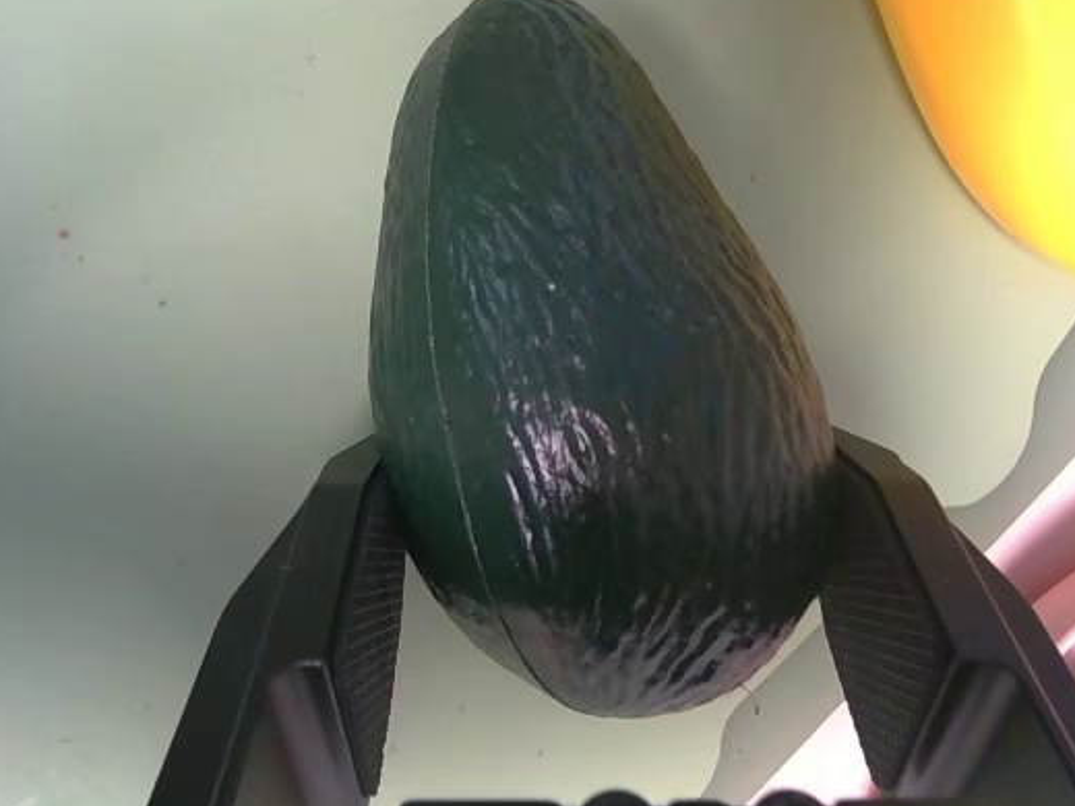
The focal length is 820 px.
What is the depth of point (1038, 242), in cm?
15.7
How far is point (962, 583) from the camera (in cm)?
8.7
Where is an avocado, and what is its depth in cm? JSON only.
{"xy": [600, 416], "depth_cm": 8.9}
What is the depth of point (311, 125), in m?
0.115
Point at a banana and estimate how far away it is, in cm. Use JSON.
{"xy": [1063, 112], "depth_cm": 13.5}
